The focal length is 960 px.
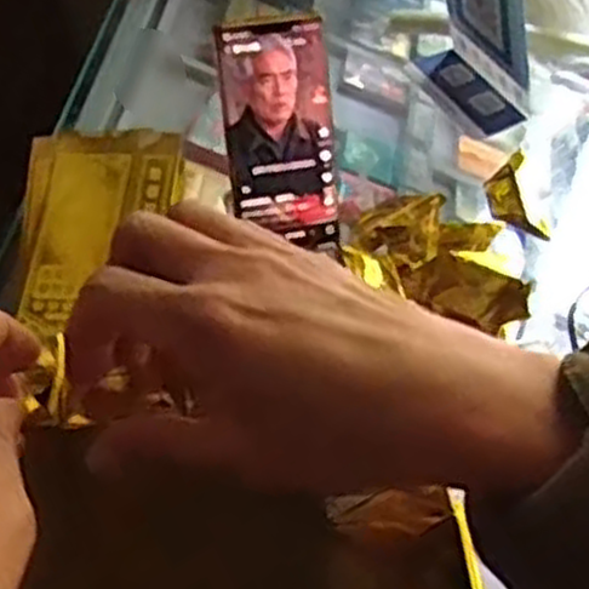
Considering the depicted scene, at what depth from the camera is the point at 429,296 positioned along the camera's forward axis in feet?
2.166

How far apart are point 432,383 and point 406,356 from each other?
1.1 centimetres

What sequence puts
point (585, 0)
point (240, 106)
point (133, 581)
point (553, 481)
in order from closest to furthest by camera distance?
point (553, 481)
point (133, 581)
point (240, 106)
point (585, 0)

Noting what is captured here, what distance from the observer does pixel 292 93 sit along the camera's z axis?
0.653 meters

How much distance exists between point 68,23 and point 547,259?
68.3 cm

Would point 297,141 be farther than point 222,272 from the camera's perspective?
Yes

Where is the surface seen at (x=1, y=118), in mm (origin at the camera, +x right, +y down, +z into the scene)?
(-359, -215, 1200)

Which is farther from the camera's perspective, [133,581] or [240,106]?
[240,106]

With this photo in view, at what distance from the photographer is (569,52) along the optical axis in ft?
2.952

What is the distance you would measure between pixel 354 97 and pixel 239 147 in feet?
1.173

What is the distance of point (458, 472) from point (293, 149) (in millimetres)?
430

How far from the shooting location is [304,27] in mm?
643

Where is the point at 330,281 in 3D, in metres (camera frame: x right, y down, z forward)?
(0.011, -0.004, 0.302)

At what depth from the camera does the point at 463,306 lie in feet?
2.171

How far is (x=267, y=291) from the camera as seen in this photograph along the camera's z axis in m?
0.287

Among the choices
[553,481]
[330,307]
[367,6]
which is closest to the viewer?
[553,481]

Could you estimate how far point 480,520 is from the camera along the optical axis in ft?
0.882

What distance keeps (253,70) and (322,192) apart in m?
0.095

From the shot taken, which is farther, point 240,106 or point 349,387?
point 240,106

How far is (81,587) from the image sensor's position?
0.501 m

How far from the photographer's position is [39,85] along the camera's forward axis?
4.085 feet

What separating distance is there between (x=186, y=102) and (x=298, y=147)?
216 mm

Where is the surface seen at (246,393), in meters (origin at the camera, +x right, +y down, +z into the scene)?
(-0.014, 0.029, 0.278)
